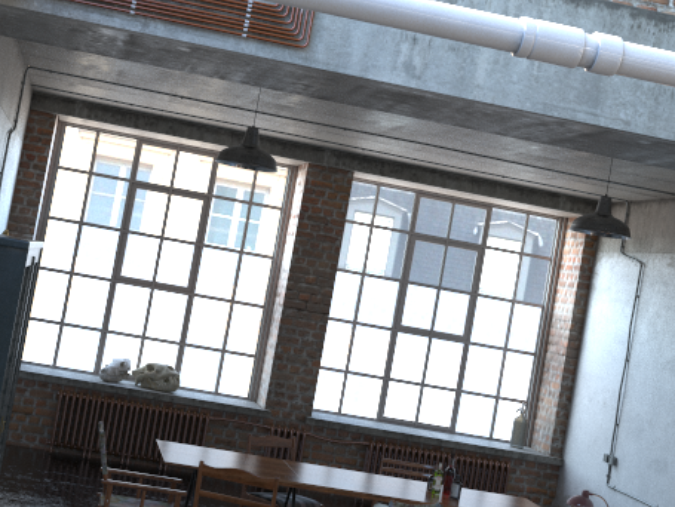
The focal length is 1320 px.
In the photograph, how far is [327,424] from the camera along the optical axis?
15.1 meters

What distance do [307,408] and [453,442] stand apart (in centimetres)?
175

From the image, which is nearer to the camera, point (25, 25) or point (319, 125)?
point (25, 25)

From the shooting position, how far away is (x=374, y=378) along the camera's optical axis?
1614 centimetres

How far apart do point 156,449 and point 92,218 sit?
286 cm

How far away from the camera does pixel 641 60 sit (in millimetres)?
3633

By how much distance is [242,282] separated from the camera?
15814 millimetres

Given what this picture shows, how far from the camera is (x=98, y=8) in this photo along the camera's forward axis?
21.3 ft

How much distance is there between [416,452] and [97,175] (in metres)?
4.93

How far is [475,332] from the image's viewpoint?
16384 millimetres

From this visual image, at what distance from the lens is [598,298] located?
1550 centimetres

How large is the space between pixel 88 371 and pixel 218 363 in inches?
60.8

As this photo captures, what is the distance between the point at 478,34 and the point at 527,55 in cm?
15

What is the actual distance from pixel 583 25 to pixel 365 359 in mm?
9524

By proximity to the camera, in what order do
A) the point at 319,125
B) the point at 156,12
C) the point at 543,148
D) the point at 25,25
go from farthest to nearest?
the point at 319,125
the point at 543,148
the point at 25,25
the point at 156,12

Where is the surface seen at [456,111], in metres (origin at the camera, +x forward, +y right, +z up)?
(7.39, 0.66, 0.80)

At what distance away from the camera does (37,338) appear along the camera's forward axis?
15353mm

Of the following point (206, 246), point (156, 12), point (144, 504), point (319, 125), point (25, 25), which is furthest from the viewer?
point (206, 246)

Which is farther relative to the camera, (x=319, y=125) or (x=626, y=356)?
(x=626, y=356)

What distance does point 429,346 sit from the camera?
16.2 m

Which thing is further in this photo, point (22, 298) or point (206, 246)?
point (206, 246)

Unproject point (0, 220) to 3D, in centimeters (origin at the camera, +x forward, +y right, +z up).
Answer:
(1316, -340, 34)

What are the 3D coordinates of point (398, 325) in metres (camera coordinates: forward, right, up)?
(16.16, 0.74, -0.87)
